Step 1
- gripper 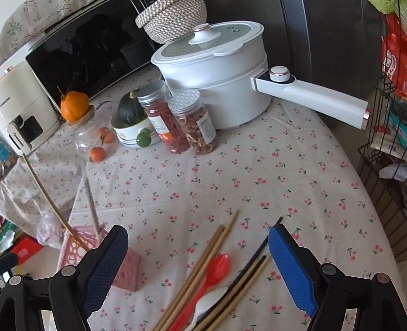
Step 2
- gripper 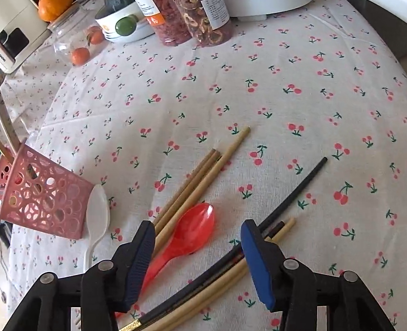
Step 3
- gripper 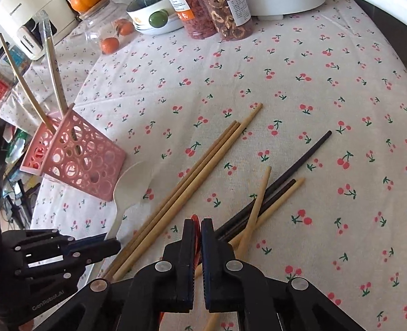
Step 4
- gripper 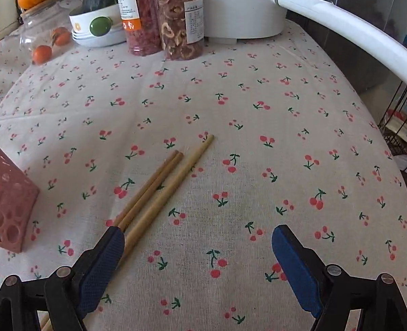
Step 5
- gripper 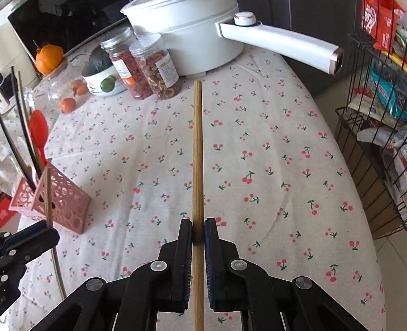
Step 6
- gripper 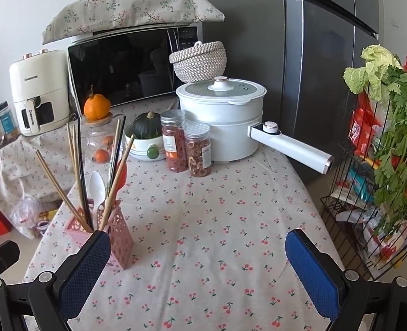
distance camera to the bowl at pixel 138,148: 53.3 centimetres
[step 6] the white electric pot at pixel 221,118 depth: 46.4 centimetres
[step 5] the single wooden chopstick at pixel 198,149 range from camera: 14.6 centimetres
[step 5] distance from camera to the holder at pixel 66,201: 24.3 centimetres
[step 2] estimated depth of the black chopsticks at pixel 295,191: 14.1 centimetres
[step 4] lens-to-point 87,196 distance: 14.7 centimetres
